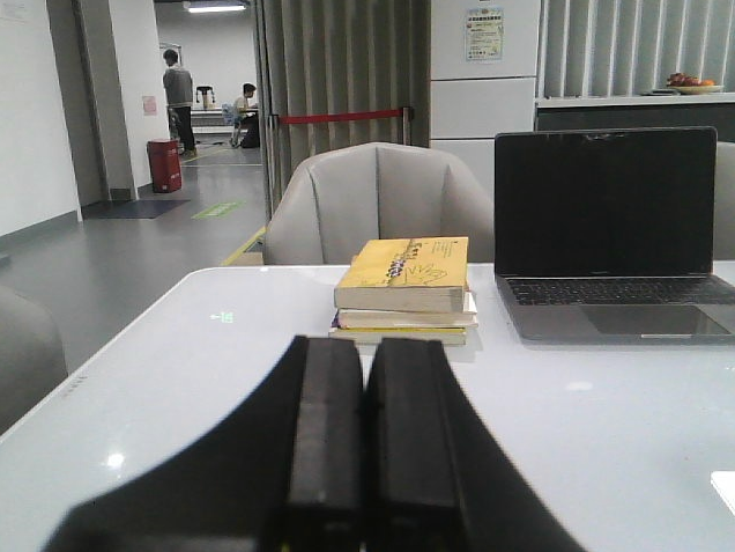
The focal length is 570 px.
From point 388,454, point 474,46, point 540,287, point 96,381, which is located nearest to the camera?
point 388,454

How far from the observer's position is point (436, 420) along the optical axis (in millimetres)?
88

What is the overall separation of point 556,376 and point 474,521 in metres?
0.520

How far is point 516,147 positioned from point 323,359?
738mm

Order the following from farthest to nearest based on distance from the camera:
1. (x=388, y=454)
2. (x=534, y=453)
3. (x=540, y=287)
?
(x=540, y=287)
(x=534, y=453)
(x=388, y=454)

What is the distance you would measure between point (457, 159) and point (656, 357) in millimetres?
695

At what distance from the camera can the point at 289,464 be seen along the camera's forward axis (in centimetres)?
7.8

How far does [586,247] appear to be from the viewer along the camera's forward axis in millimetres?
804

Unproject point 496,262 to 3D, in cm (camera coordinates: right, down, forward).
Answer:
(18.6, -2.0, 81.6)

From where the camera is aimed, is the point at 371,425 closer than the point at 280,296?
Yes

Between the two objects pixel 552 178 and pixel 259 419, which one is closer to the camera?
pixel 259 419

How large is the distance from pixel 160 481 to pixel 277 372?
0.034 m

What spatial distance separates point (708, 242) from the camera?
794 millimetres

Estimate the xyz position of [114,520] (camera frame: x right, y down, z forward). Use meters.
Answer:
(-0.028, 0.027, 0.064)

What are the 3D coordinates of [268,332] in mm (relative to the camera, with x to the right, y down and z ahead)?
(-118, 67, 681)

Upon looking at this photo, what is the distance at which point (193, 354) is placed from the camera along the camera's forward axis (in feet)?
2.076

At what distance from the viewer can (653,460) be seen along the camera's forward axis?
434 millimetres

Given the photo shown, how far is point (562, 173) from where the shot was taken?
2.586ft

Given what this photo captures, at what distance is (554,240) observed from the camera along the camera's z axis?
0.805 meters

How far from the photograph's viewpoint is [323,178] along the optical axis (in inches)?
45.52

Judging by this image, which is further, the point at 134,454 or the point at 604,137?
the point at 604,137

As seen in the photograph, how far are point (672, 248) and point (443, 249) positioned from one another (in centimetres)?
32.8

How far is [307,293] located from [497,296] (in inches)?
10.38
